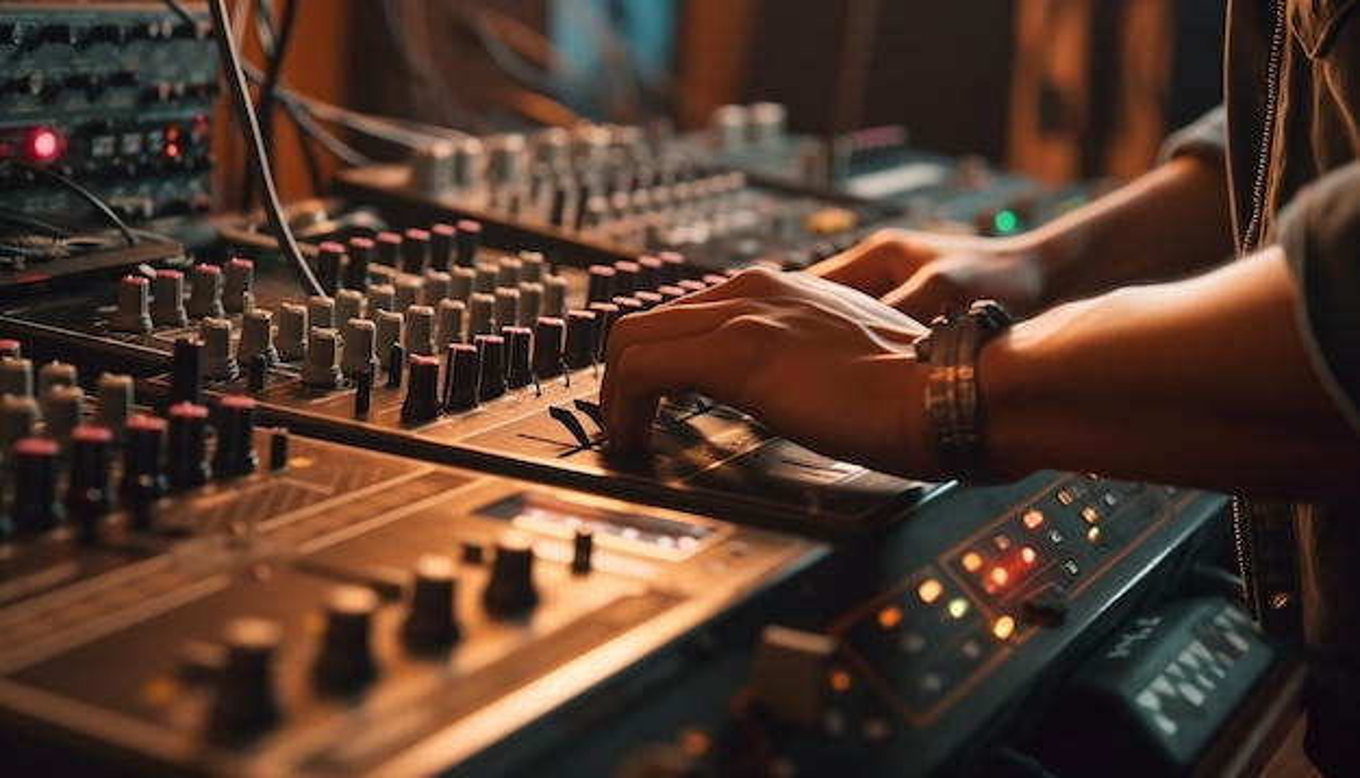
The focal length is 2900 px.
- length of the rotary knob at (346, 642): 3.1 cm
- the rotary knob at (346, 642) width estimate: 1.5 cm
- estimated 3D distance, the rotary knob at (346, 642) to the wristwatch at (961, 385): 28.9 cm
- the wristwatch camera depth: 104.6 cm
